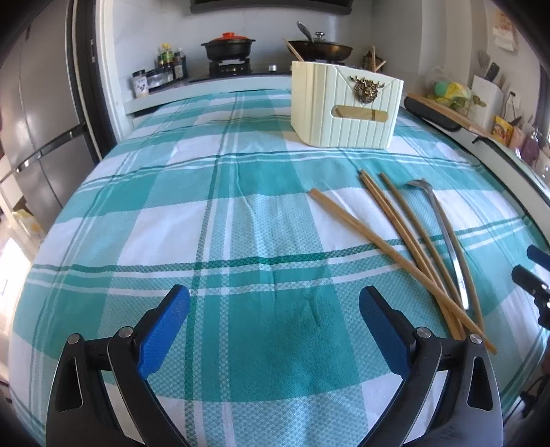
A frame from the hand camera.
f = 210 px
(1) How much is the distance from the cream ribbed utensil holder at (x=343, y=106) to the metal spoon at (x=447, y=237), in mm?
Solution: about 213 mm
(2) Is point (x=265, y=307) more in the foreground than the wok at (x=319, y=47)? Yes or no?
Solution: yes
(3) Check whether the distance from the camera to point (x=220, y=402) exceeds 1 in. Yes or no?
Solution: yes
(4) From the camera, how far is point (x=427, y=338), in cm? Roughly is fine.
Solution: about 6 cm
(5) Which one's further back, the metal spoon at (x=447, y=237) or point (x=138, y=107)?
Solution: point (x=138, y=107)
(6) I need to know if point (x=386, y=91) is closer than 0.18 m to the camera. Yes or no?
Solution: no
